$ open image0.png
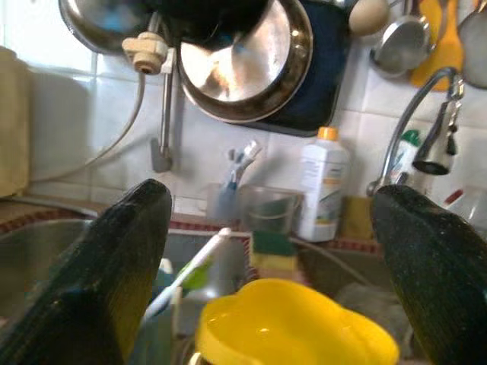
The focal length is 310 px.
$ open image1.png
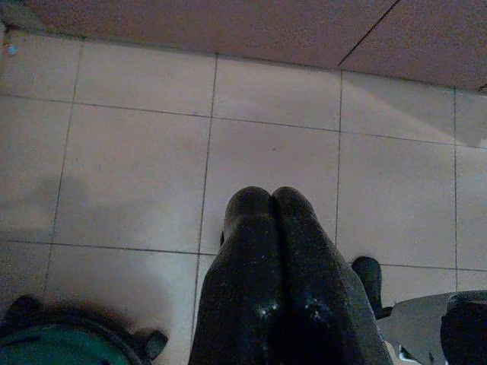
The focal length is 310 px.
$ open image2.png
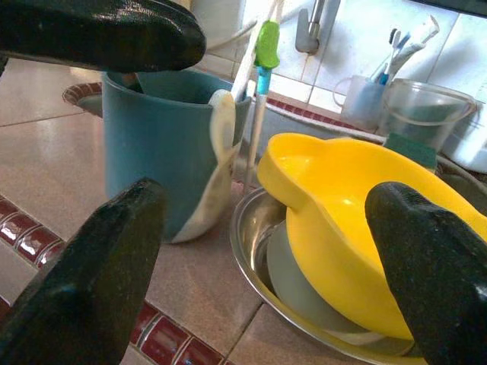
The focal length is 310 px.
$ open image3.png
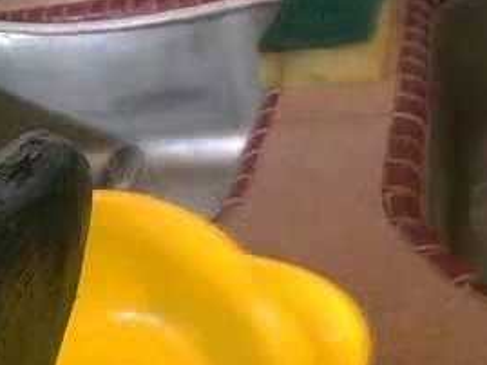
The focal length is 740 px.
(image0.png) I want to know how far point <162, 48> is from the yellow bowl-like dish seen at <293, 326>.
approx 40.5 cm
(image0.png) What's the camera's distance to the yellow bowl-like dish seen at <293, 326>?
The camera is 25.1 cm from the yellow bowl-like dish seen at <293, 326>.
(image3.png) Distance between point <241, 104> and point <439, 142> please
Straight line: 23.2 cm.
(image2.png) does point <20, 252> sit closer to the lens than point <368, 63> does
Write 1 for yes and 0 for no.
1
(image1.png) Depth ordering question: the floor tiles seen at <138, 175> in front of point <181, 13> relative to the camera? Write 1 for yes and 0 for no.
0
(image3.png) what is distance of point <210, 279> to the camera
Looks like 20.2 cm.
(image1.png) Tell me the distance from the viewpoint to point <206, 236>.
Its depth is about 65.4 cm.
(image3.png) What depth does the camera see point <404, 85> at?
Roughly 38.4 cm.
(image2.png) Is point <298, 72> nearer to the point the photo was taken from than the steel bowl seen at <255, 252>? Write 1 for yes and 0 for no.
0
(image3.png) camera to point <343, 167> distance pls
Close to 33.3 cm.
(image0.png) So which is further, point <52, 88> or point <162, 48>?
Point <52, 88> is further away.
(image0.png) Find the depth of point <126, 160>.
Approximately 67.9 cm.
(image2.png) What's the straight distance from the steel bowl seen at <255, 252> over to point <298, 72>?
53.9 cm
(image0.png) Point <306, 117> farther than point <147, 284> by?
That's about 54.8 cm.
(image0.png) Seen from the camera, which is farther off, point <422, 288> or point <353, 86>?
Point <353, 86> is more distant.
